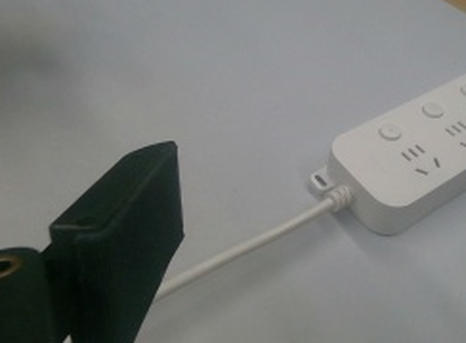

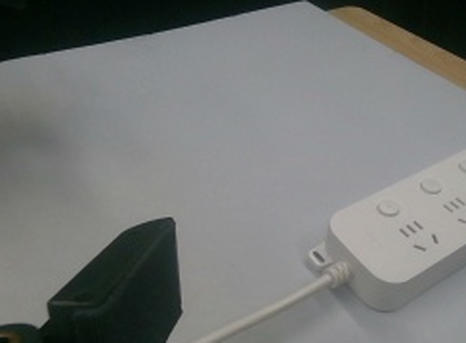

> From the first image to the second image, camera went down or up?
up
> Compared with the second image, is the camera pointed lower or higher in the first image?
lower
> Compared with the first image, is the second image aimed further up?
yes
